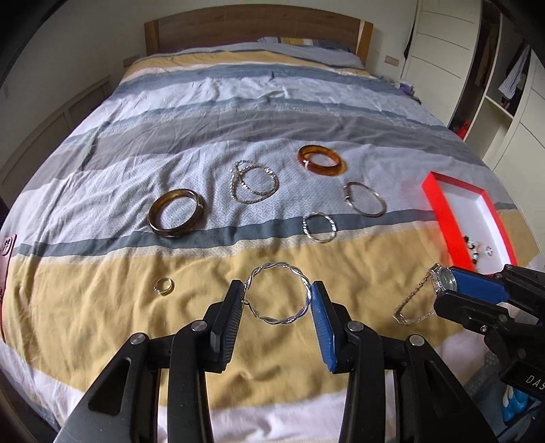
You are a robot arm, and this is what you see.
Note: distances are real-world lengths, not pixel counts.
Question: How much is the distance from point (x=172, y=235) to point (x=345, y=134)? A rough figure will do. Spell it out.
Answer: Thirty-nine centimetres

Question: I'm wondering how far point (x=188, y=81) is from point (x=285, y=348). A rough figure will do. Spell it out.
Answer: Ninety-five centimetres

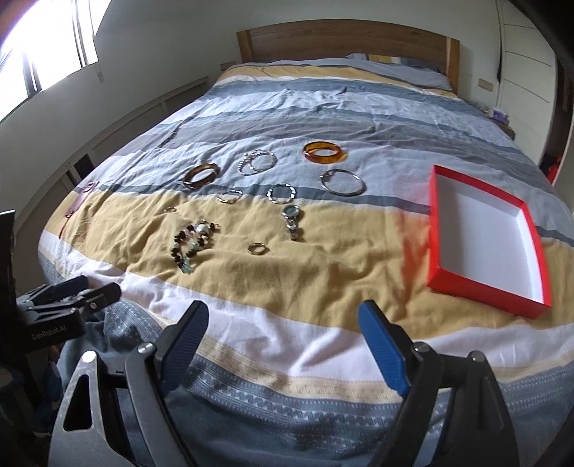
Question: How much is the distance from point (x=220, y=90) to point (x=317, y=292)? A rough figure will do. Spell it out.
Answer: One hundred thirty-eight centimetres

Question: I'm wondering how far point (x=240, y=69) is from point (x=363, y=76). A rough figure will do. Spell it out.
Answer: Eighty-five centimetres

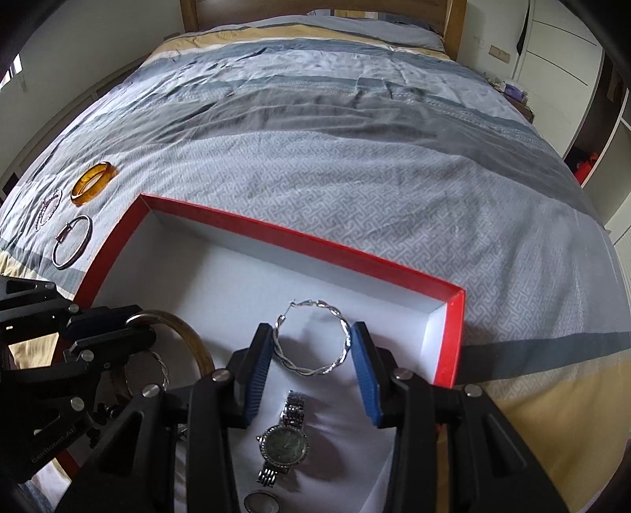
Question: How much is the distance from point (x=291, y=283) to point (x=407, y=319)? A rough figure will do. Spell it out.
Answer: Seven centimetres

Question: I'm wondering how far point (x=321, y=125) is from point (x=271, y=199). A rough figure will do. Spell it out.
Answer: Twelve centimetres

